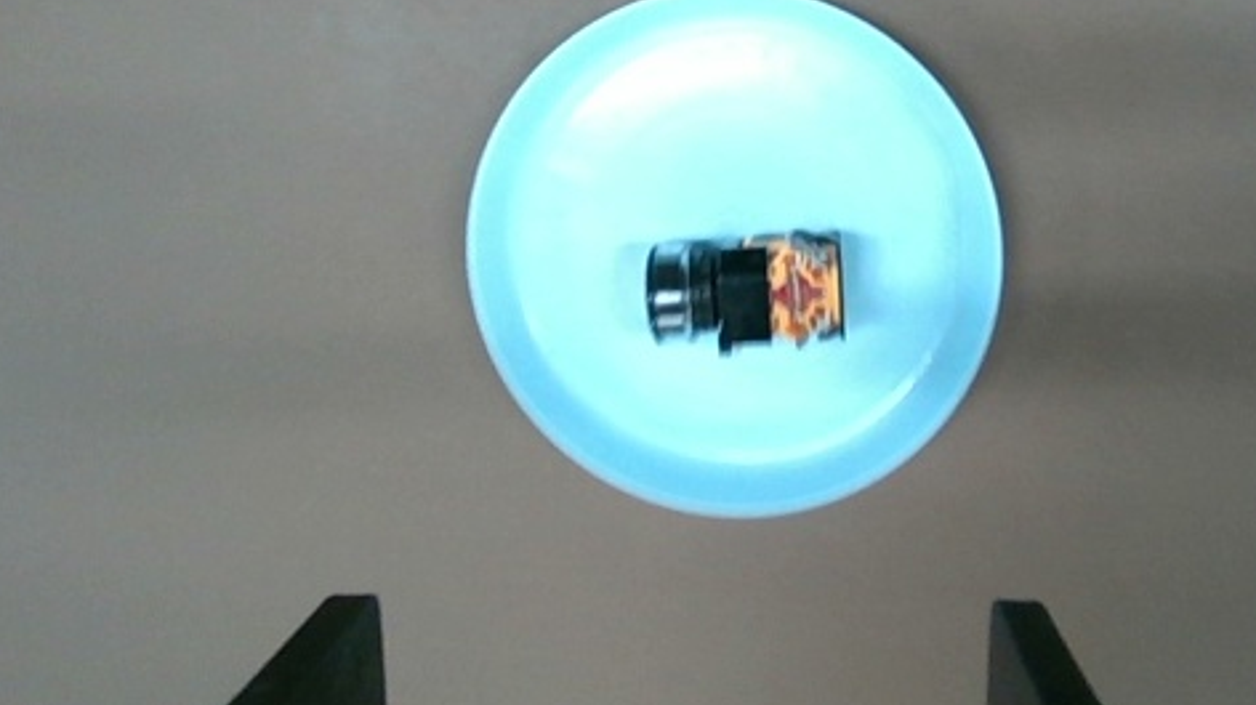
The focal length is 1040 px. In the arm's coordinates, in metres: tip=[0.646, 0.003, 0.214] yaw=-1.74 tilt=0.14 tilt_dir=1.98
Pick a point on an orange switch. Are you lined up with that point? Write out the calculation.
Orange switch: pixel (749, 293)
Spot straight below the gripper: (792, 342)
Error right in the image ≈ -0.012 m
Error up in the image ≈ 0.023 m
Image right, in the arm's axes = (cos(yaw), sin(yaw)) = (cos(-1.74), sin(-1.74)) = (-0.168, -0.986)
Image up, in the arm's axes = (-sin(yaw), cos(yaw)) = (0.986, -0.168)
Move = error right × image right + error up × image up = -0.012 × (-0.168, -0.986) + 0.023 × (0.986, -0.168) = (0.025, 0.008) m
New position = tip + move = (0.646, 0.003) + (0.025, 0.008) = (0.671, 0.011) m
Distance to move = √(0.025² + 0.008²) = 0.026 m
Lined up (within 0.02 m)? 0.026 ≥ 0.02, so no
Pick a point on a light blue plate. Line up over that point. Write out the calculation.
Light blue plate: pixel (554, 150)
Spot straight below the gripper: (792, 342)
Error right in the image ≈ -0.082 m
Error up in the image ≈ 0.071 m
Image right, in the arm's axes = (cos(yaw), sin(yaw)) = (cos(-1.74), sin(-1.74)) = (-0.168, -0.986)
Image up, in the arm's axes = (-sin(yaw), cos(yaw)) = (0.986, -0.168)
Move = error right × image right + error up × image up = -0.082 × (-0.168, -0.986) + 0.071 × (0.986, -0.168) = (0.084, 0.069) m
New position = tip + move = (0.646, 0.003) + (0.084, 0.069) = (0.730, 0.072) m
Distance to move = √(0.084² + 0.069²) = 0.109 m
Lined up before moving (within 0.02 m)? 0.109 ≥ 0.02, so no
